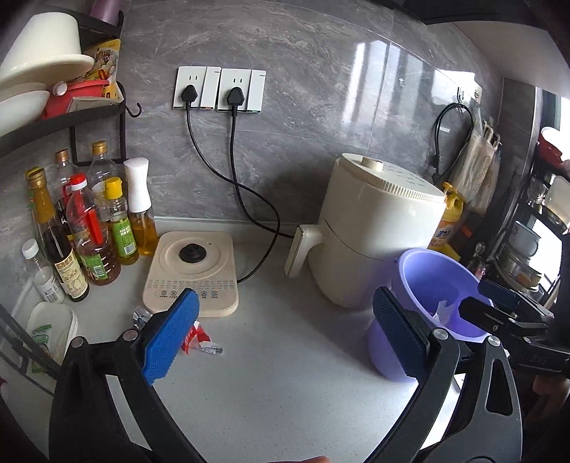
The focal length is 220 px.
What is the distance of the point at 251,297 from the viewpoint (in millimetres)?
381

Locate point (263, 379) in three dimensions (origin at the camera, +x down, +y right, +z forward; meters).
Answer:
(0.210, -0.030, 0.253)

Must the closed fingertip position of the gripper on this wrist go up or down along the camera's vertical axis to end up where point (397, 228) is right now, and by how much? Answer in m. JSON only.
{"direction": "up", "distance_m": 0.035}

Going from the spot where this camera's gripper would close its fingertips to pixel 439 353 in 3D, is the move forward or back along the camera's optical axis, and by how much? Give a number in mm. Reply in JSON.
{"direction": "back", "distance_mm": 77}

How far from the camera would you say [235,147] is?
1.354 feet

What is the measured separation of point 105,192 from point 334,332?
47.4 centimetres

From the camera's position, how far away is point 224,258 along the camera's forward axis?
41.9 centimetres

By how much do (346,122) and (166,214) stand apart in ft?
1.485

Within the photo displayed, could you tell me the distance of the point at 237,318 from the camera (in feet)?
1.104

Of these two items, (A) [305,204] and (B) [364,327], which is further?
(A) [305,204]

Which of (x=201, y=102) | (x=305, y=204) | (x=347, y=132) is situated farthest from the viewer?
(x=305, y=204)

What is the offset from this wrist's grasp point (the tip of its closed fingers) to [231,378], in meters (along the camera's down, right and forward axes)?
(0.173, -0.073, 0.115)

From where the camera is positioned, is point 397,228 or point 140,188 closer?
point 397,228

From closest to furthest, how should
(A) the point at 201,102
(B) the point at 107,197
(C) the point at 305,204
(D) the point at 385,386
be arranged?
(D) the point at 385,386, (B) the point at 107,197, (A) the point at 201,102, (C) the point at 305,204

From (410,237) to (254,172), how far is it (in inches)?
12.84

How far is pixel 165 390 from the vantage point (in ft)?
0.661

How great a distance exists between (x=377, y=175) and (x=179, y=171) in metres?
0.376

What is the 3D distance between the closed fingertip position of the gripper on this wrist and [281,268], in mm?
335

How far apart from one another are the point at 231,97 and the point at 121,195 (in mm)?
269

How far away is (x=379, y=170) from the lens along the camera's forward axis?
12.55 inches

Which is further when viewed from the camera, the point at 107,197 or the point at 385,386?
the point at 107,197

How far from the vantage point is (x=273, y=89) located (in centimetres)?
36.2

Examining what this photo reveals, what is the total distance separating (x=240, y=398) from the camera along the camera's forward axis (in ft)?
0.726

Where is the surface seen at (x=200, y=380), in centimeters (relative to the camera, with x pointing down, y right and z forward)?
(20.8, -11.5, 23.0)

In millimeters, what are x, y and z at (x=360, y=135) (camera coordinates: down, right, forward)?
(-208, 170, 442)

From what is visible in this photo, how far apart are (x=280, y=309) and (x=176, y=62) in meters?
0.504

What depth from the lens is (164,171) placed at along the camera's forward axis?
1.324ft
